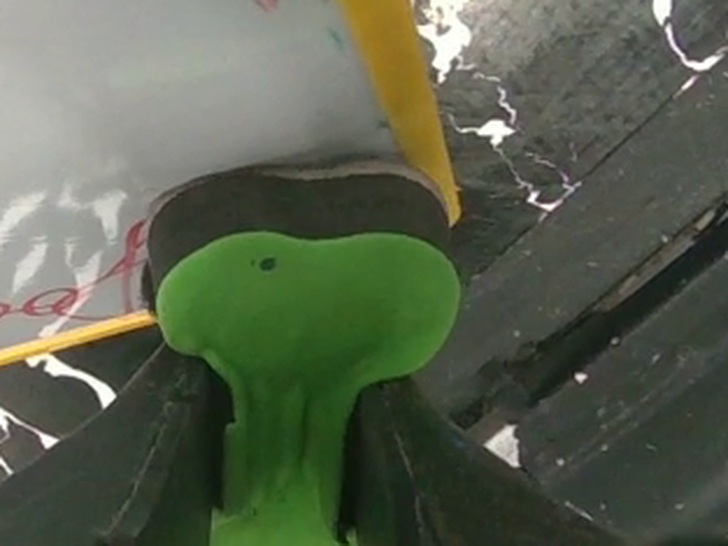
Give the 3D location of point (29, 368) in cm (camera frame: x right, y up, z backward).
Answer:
(-7.3, -2.1, -21.4)

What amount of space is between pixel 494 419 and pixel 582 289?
0.118ft

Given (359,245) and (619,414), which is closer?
(359,245)

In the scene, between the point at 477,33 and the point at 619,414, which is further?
the point at 619,414

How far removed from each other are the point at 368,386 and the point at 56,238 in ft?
0.333

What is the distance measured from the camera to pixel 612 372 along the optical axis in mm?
222

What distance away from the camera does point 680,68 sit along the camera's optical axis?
189 mm

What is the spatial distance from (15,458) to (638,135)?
0.151 meters

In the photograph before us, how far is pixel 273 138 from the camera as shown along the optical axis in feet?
0.597

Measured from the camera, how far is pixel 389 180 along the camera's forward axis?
12.6 centimetres

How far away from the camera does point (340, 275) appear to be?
0.397 ft

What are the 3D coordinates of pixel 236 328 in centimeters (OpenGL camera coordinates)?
(-1.6, -0.7, -12.3)

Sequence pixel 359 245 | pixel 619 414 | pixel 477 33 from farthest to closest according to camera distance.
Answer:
pixel 619 414
pixel 477 33
pixel 359 245

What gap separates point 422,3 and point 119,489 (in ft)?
0.398

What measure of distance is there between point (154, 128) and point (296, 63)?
0.029 m

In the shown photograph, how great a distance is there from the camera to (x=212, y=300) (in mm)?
122

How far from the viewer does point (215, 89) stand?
0.584 ft

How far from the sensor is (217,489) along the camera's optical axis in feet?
0.436

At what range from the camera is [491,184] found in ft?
0.651

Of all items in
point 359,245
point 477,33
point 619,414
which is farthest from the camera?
point 619,414

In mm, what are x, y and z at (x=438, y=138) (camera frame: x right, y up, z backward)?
(14, 25, -190)

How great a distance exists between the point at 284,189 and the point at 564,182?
0.090 metres
